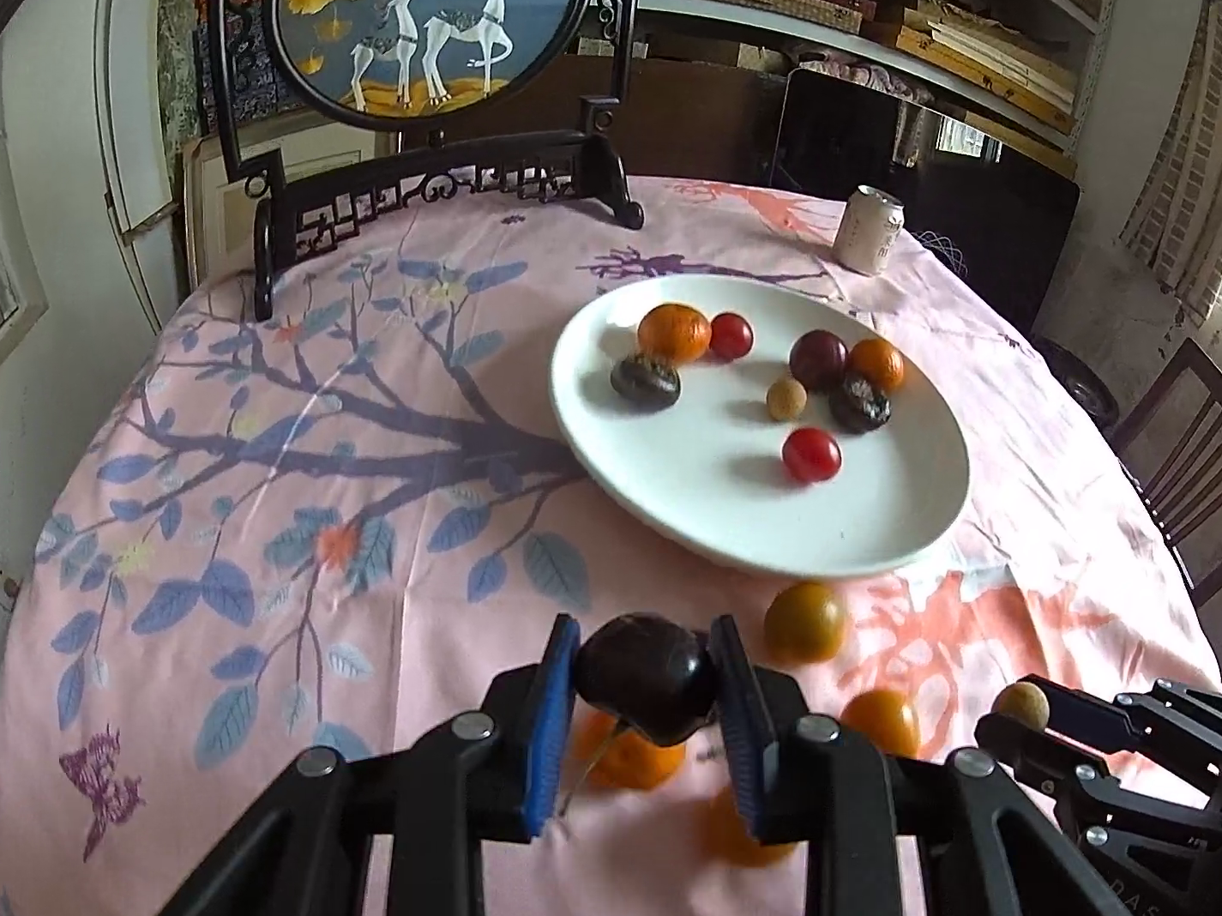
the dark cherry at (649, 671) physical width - 0.030 m
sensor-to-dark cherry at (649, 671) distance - 0.104 m
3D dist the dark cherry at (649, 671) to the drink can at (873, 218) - 0.535 m
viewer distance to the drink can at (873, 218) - 0.457 m
